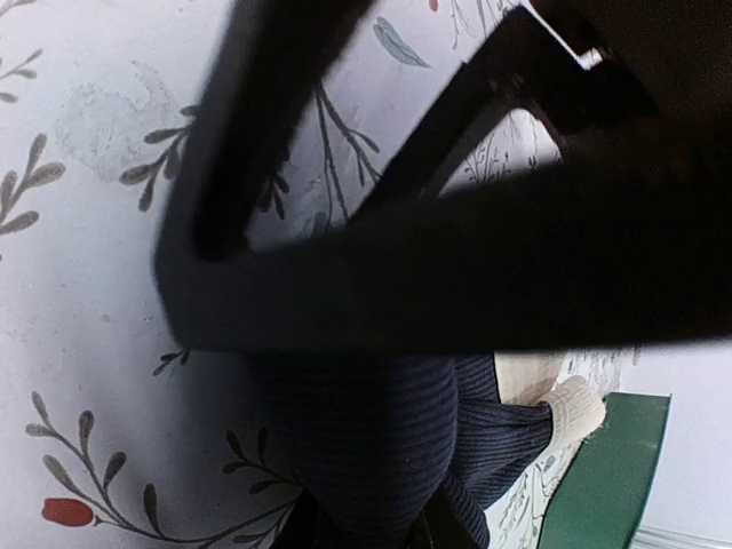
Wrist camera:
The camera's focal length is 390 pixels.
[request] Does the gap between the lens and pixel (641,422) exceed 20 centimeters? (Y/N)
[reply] Y
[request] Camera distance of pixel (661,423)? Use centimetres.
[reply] 30.0 centimeters
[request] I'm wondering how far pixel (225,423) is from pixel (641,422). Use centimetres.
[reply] 41.9 centimeters
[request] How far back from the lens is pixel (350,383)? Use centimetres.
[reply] 6.0 centimeters
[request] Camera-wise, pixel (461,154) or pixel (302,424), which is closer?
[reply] pixel (302,424)
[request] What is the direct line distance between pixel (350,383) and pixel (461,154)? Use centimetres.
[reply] 5.6 centimeters
